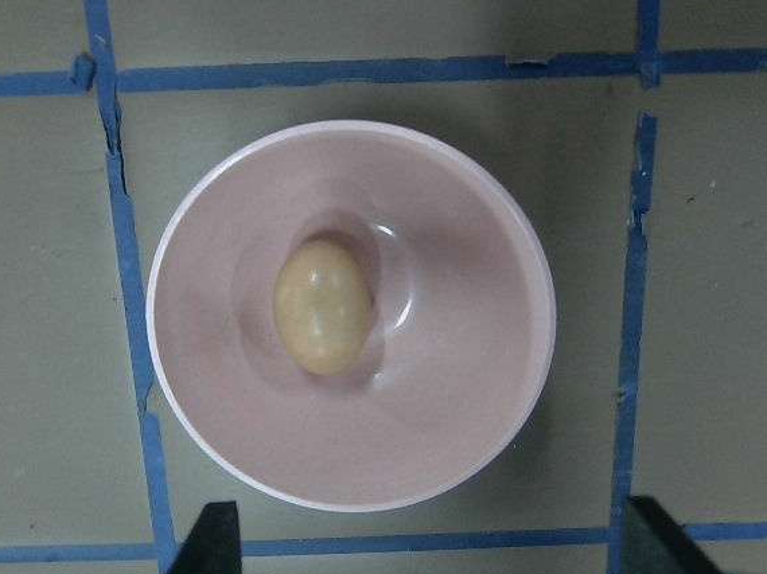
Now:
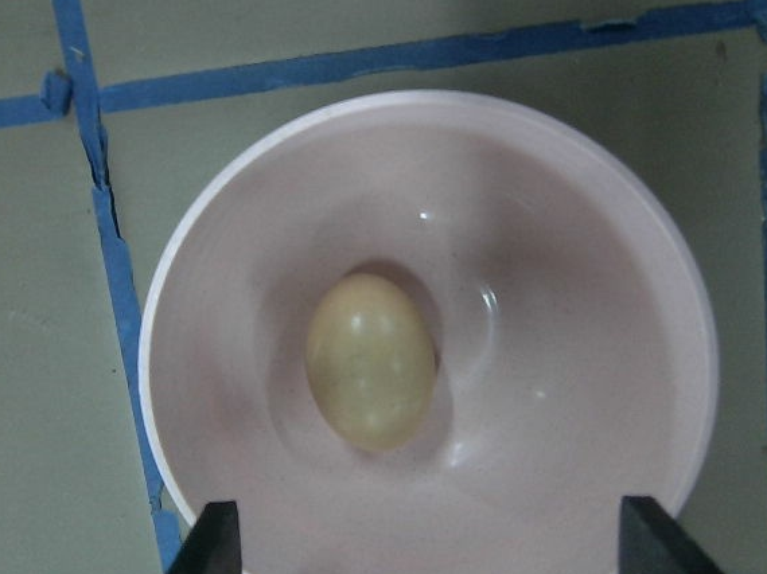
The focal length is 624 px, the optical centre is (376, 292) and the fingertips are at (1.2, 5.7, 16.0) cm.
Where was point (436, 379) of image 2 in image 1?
[371, 324]
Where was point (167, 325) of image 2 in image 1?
[168, 273]
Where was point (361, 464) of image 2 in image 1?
[308, 384]
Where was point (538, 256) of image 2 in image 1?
[451, 238]
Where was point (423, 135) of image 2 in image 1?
[369, 147]
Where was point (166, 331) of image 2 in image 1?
[166, 277]
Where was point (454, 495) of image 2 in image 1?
[374, 411]
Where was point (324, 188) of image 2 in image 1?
[294, 176]
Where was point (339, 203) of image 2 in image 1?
[305, 187]
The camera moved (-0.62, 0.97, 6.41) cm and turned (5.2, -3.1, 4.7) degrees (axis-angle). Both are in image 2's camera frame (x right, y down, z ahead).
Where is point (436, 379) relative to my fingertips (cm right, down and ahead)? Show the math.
Same point in image 1: (371, 324)
Lens distortion: small
Corrected for the turn = (371, 324) rotated by (-5.2, 3.1, -4.7) degrees = (410, 380)
Parallax in x = 410 − 436 = -26 px
Pixels from centre = 410 − 376 = 34 px
Depth = (focal length × move right − pixels from centre × move ahead) / parallax = (624 × (-0.62) − 34 × 6.41) / (-26) = (-386.88 − 217.94) / (-26) = -604.82 / (-26) = 23.3 cm
Right of the camera = (x − centre x) × depth / focal length = (436 − 376) × 23.3 / 624 = 2.2 cm
Down from the camera = (y − centre y) × depth / focal length = (379 − 292) × 23.3 / 624 = 3.2 cm
Offset = (right, down, depth) − fingertips = (2.2, 3.2, 23.3) − (1.2, 5.7, 16.0) = (1.0, -2.5, 7.3) cm
Would the fingertips close on that exact spot? no
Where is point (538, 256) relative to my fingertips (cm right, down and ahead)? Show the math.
Same point in image 1: (451, 238)
Lens distortion: small
Corrected for the turn = (451, 238) rotated by (-5.2, 3.1, -4.7) degrees = (483, 287)
Parallax in x = 483 − 538 = -55 px
Pixels from centre = 483 − 376 = 107 px
Depth = (focal length × move right − pixels from centre × move ahead) / parallax = (624 × (-0.62) − 107 × 6.41) / (-55) = (-386.88 − 685.87) / (-55) = -1072.75 / (-55) = 19.5 cm
Right of the camera = (x − centre x) × depth / focal length = (538 − 376) × 19.5 / 624 = 5.1 cm
Down from the camera = (y − centre y) × depth / focal length = (256 − 292) × 19.5 / 624 = -1.1 cm
Offset = (right, down, depth) − fingertips = (5.1, -1.1, 19.5) − (1.2, 5.7, 16.0) = (3.9, -6.8, 3.5) cm
Would the fingertips close on that exact spot? no
